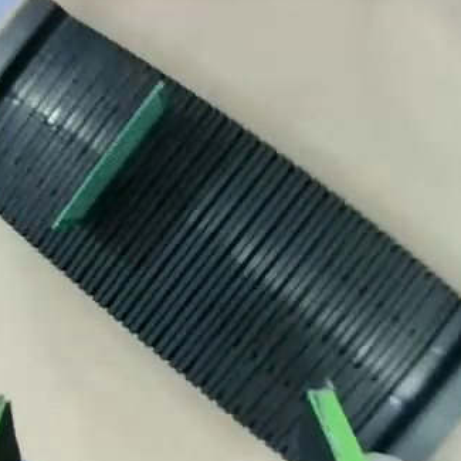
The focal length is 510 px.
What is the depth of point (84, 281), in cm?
40.1
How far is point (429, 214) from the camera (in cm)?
36.0
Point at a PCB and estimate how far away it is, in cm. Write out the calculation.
Position in the image: (109, 156)
Edges: (63, 227), (165, 91)
Apparent size = sqrt((165 - 63)^2 + (227 - 91)^2) = 170 px
Physical size: about 12.4 cm
Depth = focal length * physical size / apparent size = 510 * 12.4 / 170 = 37.2 cm
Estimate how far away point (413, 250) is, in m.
0.362
